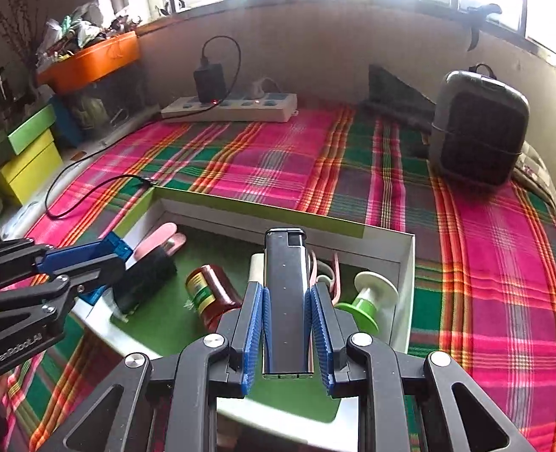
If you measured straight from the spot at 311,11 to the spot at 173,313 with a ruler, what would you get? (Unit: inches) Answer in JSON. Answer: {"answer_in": 18.8}
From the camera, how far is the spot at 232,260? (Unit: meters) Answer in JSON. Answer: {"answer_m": 0.213}
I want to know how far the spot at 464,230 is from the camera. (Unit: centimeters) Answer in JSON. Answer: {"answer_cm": 21.3}
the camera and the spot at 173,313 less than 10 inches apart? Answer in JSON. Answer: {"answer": true}
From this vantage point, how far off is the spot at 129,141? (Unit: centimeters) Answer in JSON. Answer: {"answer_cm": 42.5}
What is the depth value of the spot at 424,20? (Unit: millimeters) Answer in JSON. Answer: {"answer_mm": 272}
